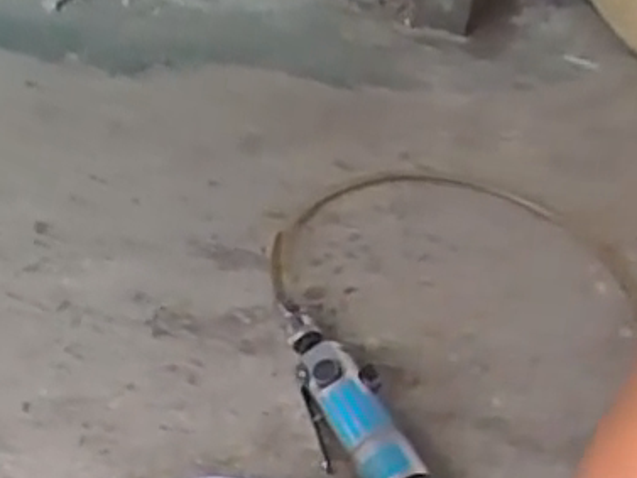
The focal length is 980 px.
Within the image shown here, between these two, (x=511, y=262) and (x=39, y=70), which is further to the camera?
(x=39, y=70)

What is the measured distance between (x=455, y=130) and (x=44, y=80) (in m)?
0.39

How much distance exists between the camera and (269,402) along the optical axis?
2.200 ft

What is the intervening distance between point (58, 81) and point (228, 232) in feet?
0.87

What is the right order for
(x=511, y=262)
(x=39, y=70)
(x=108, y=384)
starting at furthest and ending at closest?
1. (x=39, y=70)
2. (x=511, y=262)
3. (x=108, y=384)

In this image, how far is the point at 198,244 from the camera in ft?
2.57

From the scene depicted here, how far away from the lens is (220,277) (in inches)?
29.72

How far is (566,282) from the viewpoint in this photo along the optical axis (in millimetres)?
798

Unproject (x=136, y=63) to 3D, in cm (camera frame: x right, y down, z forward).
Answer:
(-18.0, -17.1, 98.2)

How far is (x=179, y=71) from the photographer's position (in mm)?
973

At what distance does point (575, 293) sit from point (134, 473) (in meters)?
0.39

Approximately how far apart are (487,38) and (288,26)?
213 millimetres

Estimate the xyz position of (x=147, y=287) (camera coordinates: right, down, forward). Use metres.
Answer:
(-0.130, 0.038, 0.740)

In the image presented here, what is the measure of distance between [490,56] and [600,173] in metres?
0.21

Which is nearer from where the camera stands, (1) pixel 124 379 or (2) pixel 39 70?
(1) pixel 124 379

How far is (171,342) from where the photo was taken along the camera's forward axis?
2.295 feet

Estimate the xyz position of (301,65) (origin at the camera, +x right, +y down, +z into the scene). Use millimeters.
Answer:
(-18, -177, 1031)

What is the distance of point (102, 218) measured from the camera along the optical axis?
0.80 meters

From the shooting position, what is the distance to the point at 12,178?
2.695 feet

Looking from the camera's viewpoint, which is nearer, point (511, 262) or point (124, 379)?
point (124, 379)

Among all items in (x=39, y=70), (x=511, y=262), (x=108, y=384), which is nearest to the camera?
(x=108, y=384)

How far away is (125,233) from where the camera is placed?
787 millimetres

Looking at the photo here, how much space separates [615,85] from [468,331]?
1.379ft
